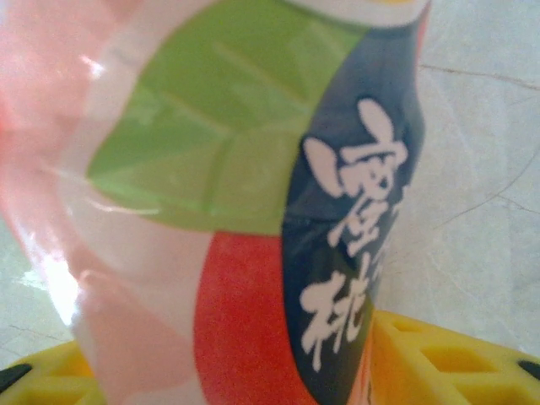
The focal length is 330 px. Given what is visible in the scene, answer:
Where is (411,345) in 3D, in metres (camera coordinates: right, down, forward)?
(0.031, 0.030, 0.069)

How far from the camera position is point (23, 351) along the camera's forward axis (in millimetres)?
113

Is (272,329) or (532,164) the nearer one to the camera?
(272,329)

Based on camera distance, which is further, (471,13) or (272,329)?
(471,13)

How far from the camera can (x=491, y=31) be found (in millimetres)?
89

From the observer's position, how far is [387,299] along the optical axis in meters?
0.105

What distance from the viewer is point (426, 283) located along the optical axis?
0.104 metres

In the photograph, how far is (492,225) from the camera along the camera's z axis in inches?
3.93

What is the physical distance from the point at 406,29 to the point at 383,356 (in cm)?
8.4

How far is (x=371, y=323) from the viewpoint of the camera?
84mm

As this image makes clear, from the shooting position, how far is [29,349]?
11.3 centimetres

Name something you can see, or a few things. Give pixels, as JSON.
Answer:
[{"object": "label", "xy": [253, 169]}]

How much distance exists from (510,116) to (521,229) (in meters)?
0.034

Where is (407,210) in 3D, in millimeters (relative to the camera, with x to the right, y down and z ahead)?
(43, 2, 100)

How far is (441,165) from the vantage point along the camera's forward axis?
0.097m

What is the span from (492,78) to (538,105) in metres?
0.016

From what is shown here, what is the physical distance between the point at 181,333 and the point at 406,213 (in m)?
0.075
